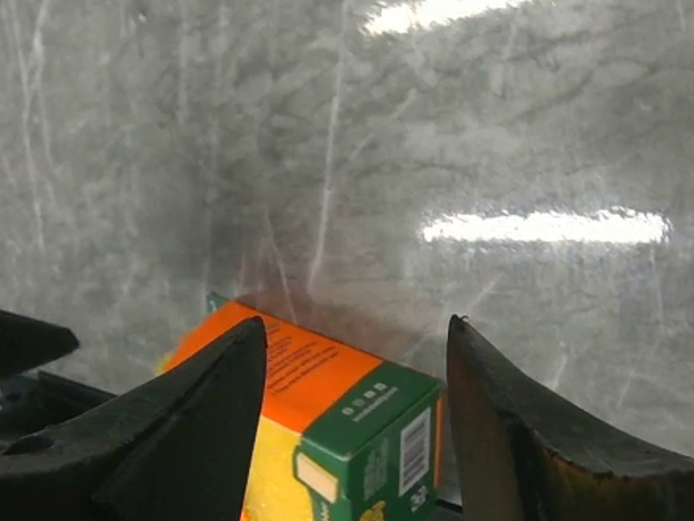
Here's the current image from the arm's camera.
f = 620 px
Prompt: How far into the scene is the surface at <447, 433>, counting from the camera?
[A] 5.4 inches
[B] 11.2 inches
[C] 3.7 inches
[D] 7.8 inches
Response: B

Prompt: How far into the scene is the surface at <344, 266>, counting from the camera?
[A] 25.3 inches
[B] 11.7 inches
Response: B

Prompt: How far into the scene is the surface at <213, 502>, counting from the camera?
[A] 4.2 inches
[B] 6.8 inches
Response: A

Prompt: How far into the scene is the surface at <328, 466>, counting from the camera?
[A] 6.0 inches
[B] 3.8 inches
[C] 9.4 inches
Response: C

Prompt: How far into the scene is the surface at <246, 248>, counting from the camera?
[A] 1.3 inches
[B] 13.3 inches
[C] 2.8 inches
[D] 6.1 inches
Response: B

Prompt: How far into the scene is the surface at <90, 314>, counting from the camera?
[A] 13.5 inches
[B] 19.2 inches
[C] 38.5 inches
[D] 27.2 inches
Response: B

